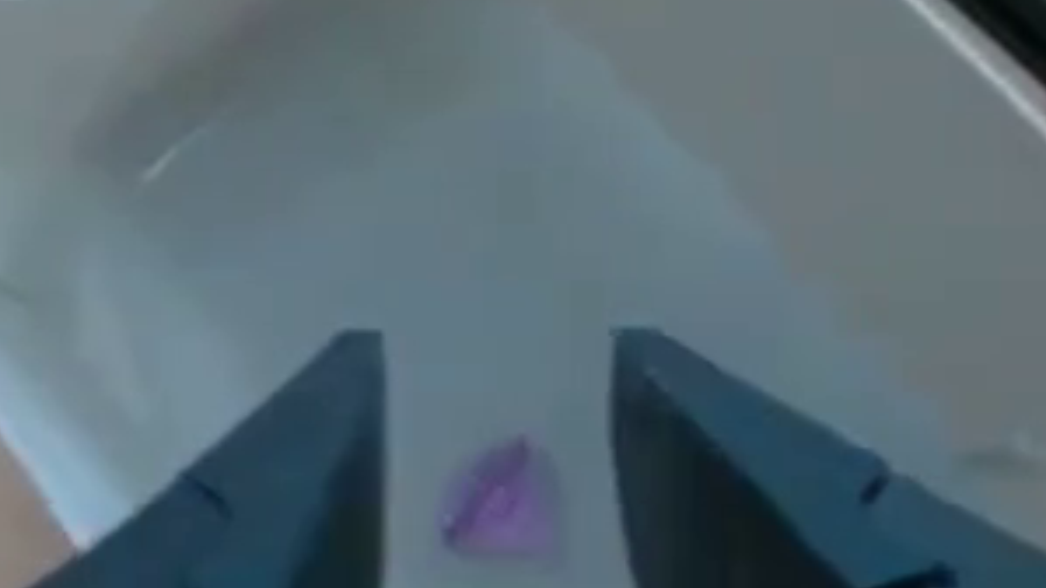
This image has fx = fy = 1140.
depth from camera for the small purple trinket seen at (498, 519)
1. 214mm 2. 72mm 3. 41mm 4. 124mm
1
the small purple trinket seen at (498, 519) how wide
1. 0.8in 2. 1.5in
1
